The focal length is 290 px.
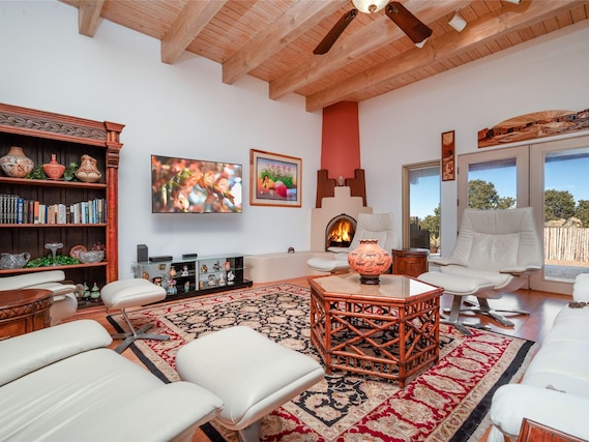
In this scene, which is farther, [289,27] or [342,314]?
[289,27]

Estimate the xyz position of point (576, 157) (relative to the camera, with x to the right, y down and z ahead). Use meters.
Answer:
(3.35, -0.75, 3.45)

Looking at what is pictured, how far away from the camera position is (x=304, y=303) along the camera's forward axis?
3205 mm

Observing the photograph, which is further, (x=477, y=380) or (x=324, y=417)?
(x=477, y=380)

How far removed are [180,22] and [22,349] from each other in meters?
3.49

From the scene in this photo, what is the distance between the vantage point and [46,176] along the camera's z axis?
289cm

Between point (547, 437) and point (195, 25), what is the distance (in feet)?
12.4

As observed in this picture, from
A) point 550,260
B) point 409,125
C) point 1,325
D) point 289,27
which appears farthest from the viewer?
point 409,125

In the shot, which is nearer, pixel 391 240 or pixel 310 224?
pixel 391 240

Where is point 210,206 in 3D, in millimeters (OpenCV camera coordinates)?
(-1125, -196, 3914)

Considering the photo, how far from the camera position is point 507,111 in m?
3.84

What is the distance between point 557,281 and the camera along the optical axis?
3577 mm

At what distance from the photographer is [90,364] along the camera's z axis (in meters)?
1.11

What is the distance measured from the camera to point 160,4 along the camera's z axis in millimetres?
3114

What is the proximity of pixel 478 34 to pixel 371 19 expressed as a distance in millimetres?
1204

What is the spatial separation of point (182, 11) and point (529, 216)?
4.22 metres

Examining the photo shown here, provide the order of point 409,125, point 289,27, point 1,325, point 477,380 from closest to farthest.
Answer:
point 1,325 < point 477,380 < point 289,27 < point 409,125

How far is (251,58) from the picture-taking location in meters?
3.71

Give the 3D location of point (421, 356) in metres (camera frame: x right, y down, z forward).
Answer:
(0.78, 0.83, 1.79)

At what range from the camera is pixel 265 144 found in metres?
4.85

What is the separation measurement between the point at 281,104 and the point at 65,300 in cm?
415

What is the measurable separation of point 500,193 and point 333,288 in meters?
3.38

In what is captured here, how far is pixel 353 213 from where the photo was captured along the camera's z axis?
203 inches
